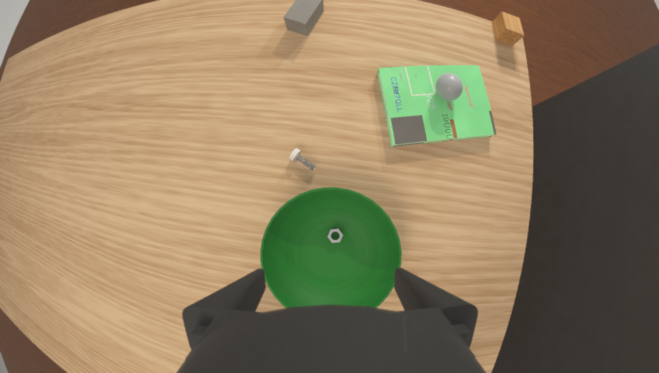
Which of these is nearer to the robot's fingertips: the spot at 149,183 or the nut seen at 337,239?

The nut seen at 337,239

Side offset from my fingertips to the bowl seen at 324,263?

Left 0.7 cm

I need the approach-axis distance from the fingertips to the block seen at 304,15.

26.0 cm

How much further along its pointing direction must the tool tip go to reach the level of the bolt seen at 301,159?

25.9 cm

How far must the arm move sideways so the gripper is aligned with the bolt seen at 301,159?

Left 4.0 cm

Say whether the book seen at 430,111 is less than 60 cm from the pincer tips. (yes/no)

Yes

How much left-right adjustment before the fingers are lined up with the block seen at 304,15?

Left 4.0 cm

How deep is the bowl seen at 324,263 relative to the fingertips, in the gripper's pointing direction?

25.1 cm

